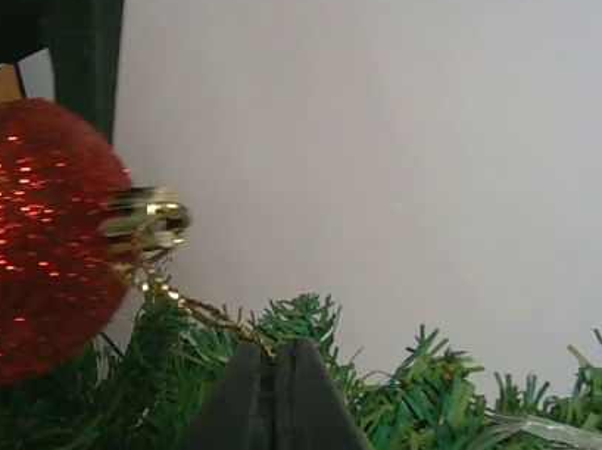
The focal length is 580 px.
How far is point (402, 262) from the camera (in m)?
0.533
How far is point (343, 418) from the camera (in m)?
0.067
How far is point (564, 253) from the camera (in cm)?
48.1
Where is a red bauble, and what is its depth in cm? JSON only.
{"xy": [39, 174], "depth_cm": 8.5}
